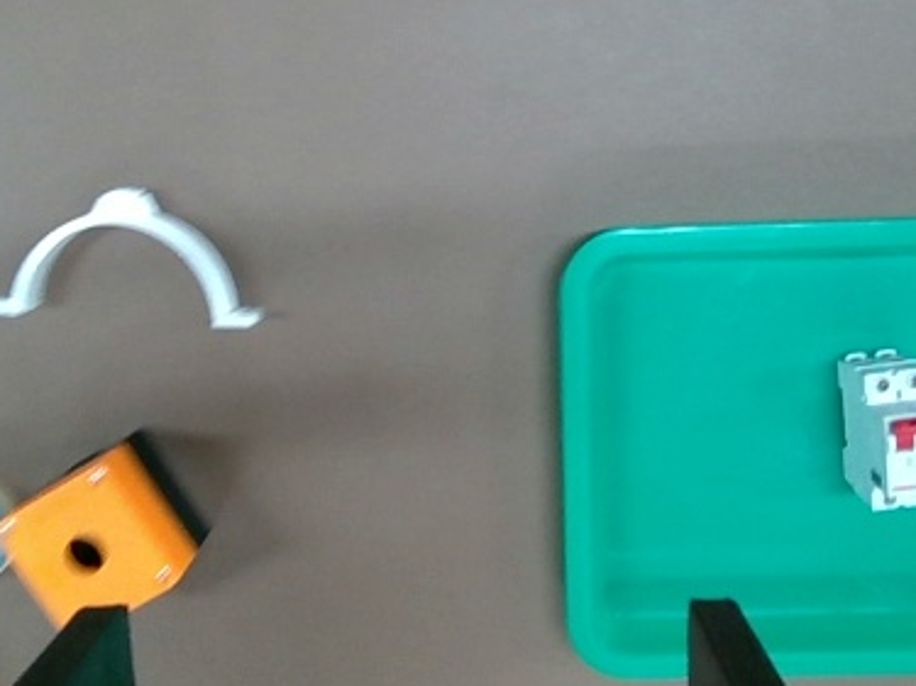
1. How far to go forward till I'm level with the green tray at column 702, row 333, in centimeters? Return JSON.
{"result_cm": 37.5}
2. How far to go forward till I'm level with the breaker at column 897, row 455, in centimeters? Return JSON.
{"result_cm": 30.7}
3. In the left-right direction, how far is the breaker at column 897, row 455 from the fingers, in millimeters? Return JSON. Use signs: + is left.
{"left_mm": -230}
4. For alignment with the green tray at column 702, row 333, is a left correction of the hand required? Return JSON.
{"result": false}
